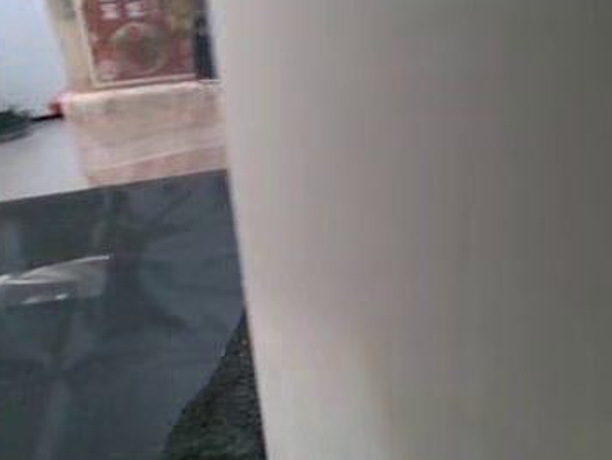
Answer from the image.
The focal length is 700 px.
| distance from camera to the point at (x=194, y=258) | 63 centimeters |
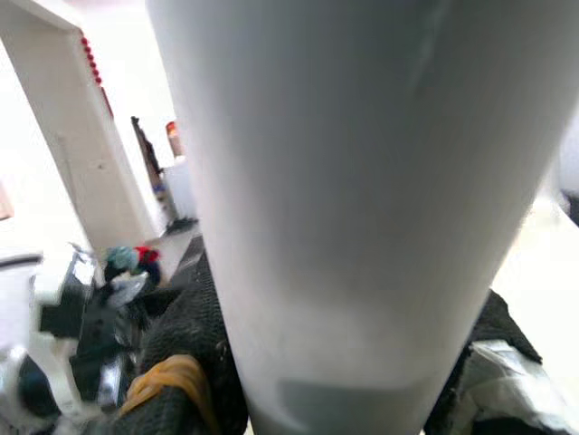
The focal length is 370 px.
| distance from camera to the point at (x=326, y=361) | 6 centimeters |
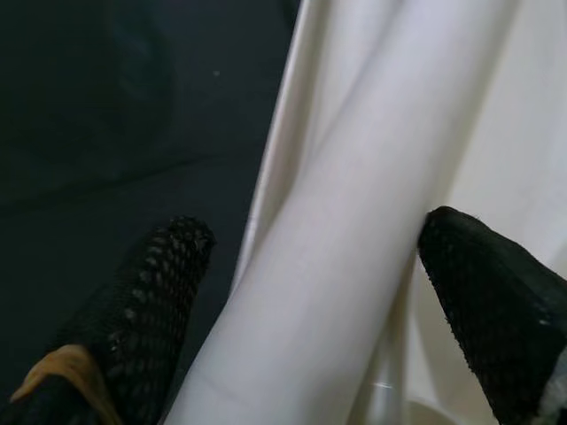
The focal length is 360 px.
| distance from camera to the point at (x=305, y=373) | 7 centimeters |
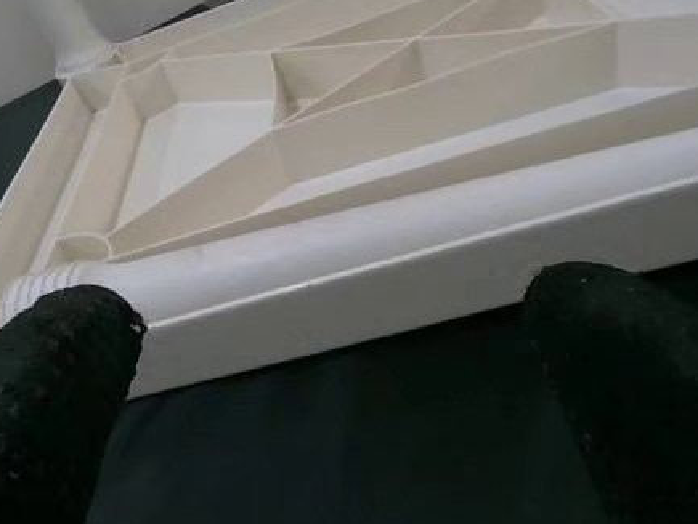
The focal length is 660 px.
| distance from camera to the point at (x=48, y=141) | 37 centimeters |
